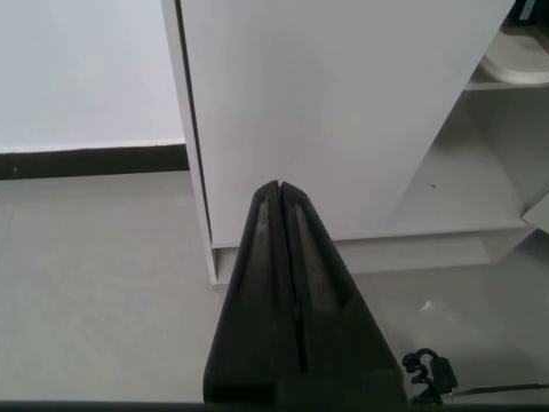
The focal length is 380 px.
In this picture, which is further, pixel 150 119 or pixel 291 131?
pixel 150 119

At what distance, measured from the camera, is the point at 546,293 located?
0.73 meters

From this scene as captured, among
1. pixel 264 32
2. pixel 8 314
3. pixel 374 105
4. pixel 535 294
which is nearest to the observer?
pixel 264 32

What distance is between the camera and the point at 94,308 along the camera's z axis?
61.7cm

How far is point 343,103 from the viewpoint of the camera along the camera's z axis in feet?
1.20

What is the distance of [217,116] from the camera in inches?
13.89

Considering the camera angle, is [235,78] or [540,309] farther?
[540,309]

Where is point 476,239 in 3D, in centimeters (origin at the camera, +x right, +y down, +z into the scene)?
(38.8, 6.6, 74.9)

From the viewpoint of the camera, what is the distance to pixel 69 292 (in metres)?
0.63

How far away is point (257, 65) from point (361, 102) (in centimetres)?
11.1

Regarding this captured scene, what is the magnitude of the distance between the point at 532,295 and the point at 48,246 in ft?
2.99

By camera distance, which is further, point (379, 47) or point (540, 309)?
point (540, 309)

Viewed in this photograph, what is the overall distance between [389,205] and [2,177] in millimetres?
745

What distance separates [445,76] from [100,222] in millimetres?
630

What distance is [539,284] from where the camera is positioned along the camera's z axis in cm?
73.5

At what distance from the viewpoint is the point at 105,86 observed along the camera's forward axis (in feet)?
2.03

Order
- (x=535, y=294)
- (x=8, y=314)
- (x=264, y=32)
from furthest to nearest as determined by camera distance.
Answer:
(x=535, y=294) > (x=8, y=314) > (x=264, y=32)

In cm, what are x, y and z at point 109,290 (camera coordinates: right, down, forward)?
(-29.6, 14.9, 63.7)

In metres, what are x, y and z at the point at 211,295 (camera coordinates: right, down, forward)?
(-0.116, 0.159, 0.652)

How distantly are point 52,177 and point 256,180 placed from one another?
0.54 meters

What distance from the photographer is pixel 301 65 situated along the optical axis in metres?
0.33

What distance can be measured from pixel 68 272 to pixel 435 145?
2.271ft

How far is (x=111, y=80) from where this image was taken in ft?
2.01
